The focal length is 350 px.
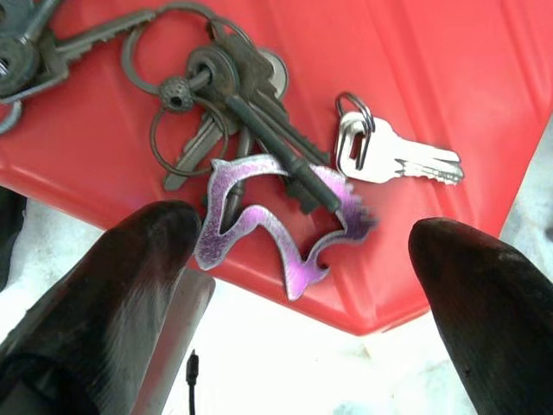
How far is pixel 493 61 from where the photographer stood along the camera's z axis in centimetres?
13.4

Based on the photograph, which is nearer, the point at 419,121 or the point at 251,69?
the point at 251,69

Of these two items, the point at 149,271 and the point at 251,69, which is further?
the point at 251,69

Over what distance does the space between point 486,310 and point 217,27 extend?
0.099m

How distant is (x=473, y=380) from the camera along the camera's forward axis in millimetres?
70

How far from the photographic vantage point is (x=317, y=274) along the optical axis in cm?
11.4

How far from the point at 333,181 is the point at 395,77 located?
54 mm

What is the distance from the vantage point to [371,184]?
0.117 meters

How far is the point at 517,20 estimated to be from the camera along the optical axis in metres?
0.136

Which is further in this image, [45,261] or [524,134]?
[45,261]

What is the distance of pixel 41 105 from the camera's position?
9.5 cm

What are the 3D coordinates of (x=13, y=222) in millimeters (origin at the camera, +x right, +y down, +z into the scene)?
(-367, 23, 479)

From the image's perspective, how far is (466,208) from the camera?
138 mm

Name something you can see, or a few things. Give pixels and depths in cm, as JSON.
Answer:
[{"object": "keys", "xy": [246, 143], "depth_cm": 10.0}]

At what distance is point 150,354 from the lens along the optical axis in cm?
7.5

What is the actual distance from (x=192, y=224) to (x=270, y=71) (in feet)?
0.174

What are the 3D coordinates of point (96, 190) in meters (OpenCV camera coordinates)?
(-0.054, -0.005, 0.102)

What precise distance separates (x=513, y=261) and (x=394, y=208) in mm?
52
